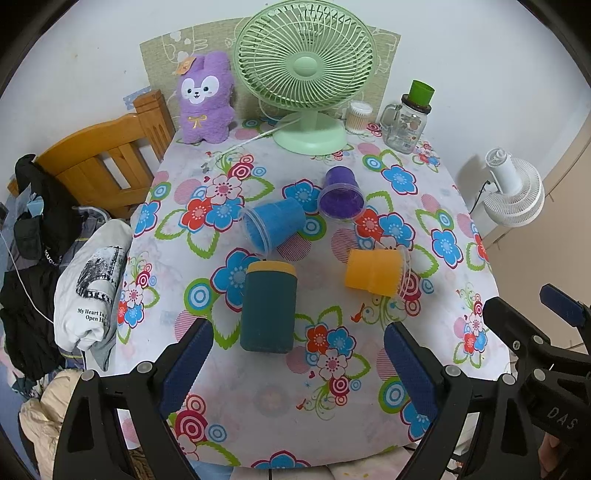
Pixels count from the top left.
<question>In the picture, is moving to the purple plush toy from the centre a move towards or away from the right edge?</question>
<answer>away from</answer>
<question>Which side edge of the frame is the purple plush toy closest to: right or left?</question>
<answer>left</answer>
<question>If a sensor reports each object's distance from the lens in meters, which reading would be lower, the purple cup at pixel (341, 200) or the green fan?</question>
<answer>the green fan</answer>
